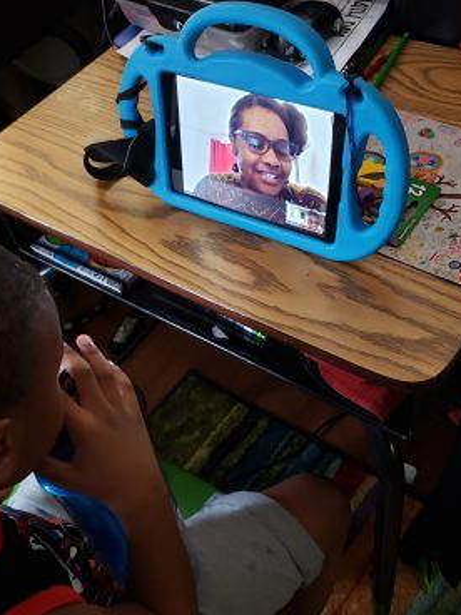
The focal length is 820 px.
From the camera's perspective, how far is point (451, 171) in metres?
0.94

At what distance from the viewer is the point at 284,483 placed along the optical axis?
3.62 feet

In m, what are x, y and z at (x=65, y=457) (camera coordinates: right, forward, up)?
(-0.16, 0.77, -0.14)

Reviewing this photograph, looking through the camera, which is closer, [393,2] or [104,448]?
[104,448]

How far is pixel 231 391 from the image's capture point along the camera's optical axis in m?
1.64

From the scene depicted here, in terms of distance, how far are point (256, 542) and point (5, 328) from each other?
1.56 ft

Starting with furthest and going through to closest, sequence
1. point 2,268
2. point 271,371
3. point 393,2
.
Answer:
point 393,2, point 271,371, point 2,268

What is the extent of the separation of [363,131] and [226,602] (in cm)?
50

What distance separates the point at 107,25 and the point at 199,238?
1.75 ft

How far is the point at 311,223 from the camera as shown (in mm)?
863

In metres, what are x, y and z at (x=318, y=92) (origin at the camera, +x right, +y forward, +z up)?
(0.08, 0.76, 0.19)

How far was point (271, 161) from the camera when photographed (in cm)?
85

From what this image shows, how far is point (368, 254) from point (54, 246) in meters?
0.49

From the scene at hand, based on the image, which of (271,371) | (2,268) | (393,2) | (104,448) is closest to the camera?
(2,268)

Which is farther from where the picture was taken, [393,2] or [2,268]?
[393,2]

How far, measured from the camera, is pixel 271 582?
35.7 inches

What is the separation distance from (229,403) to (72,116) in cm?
73

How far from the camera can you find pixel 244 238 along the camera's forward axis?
913 millimetres

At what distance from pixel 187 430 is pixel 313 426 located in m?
0.24

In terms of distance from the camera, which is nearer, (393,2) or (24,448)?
(24,448)

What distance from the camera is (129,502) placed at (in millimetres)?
770

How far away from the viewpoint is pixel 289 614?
3.33ft

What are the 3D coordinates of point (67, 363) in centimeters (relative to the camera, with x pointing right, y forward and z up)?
(-16, 79, -5)
